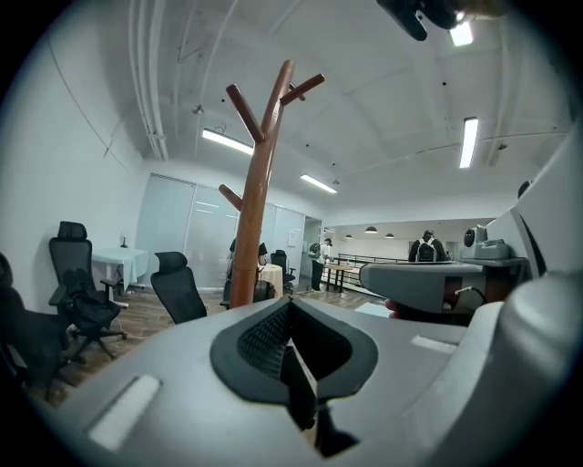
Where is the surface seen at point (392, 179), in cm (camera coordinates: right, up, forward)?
(322.7, 170.0, 367.3)

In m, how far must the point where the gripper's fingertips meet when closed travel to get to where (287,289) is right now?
3.701

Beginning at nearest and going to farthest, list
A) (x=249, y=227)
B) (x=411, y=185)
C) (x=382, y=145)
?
1. (x=249, y=227)
2. (x=382, y=145)
3. (x=411, y=185)

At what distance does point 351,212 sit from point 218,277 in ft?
14.763

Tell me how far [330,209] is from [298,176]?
69.19 inches

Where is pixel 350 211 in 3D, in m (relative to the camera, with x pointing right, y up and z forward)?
(2.065, 0.739, 4.586)

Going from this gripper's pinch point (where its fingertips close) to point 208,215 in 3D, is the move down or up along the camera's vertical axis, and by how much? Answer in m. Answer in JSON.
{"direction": "up", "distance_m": 0.419}

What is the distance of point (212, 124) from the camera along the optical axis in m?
2.173

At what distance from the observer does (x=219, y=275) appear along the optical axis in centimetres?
289.8

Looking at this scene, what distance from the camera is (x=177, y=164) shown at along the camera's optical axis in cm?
228.9

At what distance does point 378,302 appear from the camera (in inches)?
117.58

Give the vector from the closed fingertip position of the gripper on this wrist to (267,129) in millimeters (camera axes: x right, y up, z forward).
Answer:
(-46, 215, 75)

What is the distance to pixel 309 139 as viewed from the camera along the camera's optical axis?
2808 millimetres

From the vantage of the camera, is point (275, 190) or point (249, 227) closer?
point (249, 227)

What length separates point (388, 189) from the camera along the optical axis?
12.420 feet

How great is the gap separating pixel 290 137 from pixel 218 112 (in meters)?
1.619

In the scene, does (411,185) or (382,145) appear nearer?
(382,145)

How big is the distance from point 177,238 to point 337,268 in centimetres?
399.5

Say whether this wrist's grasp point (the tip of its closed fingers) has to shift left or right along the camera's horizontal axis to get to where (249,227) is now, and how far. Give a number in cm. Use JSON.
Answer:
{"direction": "left", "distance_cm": 6.3}

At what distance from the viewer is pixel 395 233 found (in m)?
3.897

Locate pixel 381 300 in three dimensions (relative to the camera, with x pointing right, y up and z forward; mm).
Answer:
(2414, -1846, 3092)

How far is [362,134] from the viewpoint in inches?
95.82

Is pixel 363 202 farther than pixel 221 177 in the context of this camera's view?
Yes

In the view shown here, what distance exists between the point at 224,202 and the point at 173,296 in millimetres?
2616

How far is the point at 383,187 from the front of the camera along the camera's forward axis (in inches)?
153.55

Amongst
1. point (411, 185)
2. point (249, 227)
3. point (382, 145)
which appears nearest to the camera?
point (249, 227)

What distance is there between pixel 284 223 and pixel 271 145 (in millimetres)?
3893
